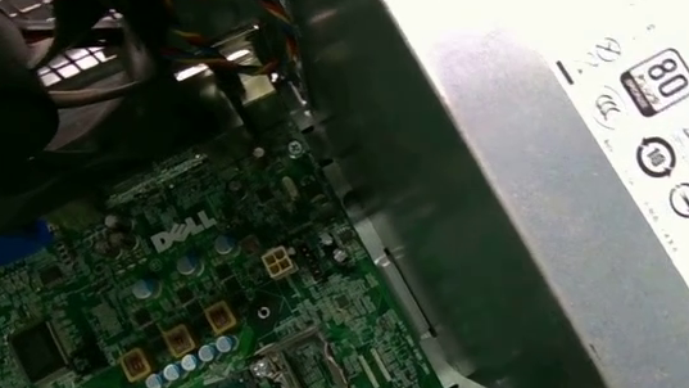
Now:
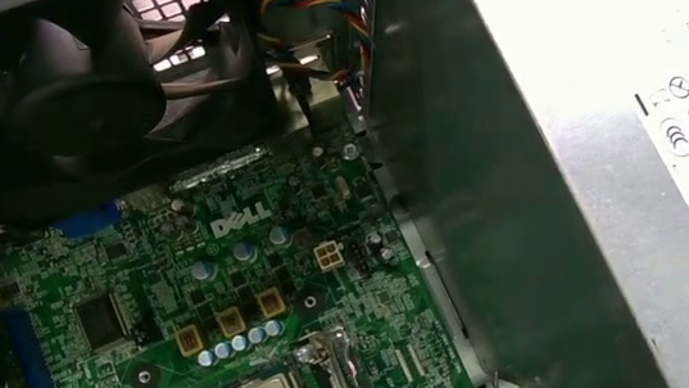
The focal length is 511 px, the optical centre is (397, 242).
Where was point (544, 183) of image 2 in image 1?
[463, 171]
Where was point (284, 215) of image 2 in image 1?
[230, 222]
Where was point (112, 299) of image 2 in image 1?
[49, 327]
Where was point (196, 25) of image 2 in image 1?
[73, 22]
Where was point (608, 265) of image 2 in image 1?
[536, 262]
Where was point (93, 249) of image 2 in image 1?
[25, 276]
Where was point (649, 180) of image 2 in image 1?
[579, 159]
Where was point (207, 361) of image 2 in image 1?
[156, 385]
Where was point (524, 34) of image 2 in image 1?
[423, 0]
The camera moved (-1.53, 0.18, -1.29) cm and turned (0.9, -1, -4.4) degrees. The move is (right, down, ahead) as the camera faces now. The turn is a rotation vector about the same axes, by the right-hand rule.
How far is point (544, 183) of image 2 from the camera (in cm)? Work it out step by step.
Match in image 1: (463, 171)
Lens distortion: small
Without the rotation = (463, 171) rotated by (-0.9, 1, 4.4) degrees = (477, 185)
Disparity in x = 477 - 544 = -67 px
Pixels from centre = 477 - 397 = 80 px
Depth = (focal length * move right - pixels from centre * move ahead) / disparity = (511 * (-1.53) - 80 * (-1.29)) / (-67) = (-781.83 - (-103.2)) / (-67) = -678.63 / (-67) = 10.1 cm
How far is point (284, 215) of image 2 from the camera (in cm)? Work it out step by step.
Match in image 1: (230, 222)
Lens distortion: small
Without the rotation = (230, 222) rotated by (-0.9, 1, 4.4) degrees = (242, 218)
Disparity in x = 242 - 284 = -42 px
Pixels from centre = 242 - 397 = -155 px
Depth = (focal length * move right - pixels from centre * move ahead) / disparity = (511 * (-1.53) - (-155) * (-1.29)) / (-42) = (-781.83 - 199.95) / (-42) = -981.78 / (-42) = 23.4 cm
